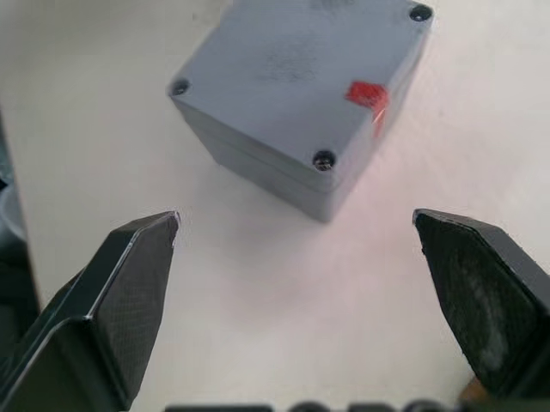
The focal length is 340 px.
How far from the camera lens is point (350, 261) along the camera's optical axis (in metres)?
0.16

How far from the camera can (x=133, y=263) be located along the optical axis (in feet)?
0.23

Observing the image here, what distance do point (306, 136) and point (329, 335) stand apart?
89 millimetres

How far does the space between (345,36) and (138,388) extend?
0.13 m

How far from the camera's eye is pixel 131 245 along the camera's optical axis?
0.07m

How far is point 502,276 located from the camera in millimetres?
64

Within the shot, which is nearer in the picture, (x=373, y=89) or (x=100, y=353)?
(x=100, y=353)

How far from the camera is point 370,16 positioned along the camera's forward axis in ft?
0.41

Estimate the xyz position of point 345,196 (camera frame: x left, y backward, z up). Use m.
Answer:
(-0.034, -0.160, 0.003)

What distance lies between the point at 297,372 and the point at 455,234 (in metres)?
0.10

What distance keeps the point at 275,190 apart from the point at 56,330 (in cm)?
12.2

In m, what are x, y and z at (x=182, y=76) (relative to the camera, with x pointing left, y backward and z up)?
(0.035, -0.130, 0.049)

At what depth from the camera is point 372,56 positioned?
12.1 cm

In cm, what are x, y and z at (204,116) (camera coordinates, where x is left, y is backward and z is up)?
(2.6, -12.6, 3.3)

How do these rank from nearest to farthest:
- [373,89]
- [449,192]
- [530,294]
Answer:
[530,294], [373,89], [449,192]

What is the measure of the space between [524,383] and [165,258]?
0.271 ft

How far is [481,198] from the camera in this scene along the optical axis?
6.32 inches

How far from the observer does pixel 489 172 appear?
0.540 feet

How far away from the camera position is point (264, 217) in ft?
0.57

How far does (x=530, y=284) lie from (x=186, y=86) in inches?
4.74

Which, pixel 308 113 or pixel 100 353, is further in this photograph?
pixel 308 113

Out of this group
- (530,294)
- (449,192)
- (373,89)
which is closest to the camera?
(530,294)

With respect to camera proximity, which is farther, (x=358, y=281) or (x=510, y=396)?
(x=358, y=281)
